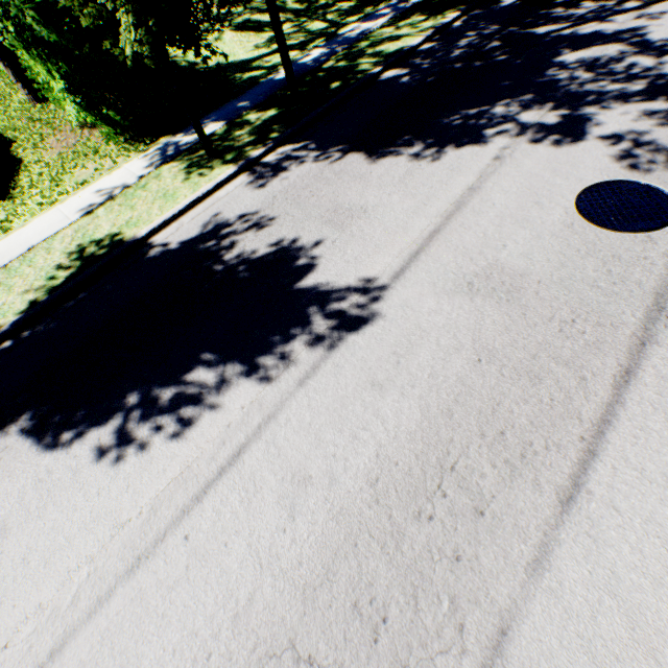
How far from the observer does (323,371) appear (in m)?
4.02

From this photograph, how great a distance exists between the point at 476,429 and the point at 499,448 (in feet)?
0.83

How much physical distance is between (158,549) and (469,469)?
3.11 metres

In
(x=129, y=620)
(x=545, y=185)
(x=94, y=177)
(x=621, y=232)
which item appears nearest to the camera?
(x=129, y=620)

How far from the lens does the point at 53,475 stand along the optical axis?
3.97 meters

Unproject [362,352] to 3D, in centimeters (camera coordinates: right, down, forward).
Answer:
(35, 22, 405)

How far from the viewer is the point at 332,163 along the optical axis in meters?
6.62

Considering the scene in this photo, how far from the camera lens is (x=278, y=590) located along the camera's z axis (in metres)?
2.90

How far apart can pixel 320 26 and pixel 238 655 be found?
1616 centimetres

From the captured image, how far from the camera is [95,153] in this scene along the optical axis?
929 centimetres

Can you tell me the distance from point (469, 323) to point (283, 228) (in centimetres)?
349

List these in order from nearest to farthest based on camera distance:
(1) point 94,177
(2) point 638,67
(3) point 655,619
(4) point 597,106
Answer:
(3) point 655,619 < (4) point 597,106 < (2) point 638,67 < (1) point 94,177

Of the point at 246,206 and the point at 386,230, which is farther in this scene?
the point at 246,206

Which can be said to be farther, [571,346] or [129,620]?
[571,346]

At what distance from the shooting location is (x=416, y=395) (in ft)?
11.9

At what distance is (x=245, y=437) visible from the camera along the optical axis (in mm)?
3742

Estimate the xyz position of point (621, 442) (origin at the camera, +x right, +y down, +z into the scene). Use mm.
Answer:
(2588, 972, 3006)

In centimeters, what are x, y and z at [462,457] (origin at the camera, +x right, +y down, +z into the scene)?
(123, 118, 319)

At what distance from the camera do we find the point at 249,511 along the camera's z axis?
130 inches

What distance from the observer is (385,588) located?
2.76 m

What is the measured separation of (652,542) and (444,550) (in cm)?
158

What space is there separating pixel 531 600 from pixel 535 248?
3.83 metres

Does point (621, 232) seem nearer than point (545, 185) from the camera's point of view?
Yes
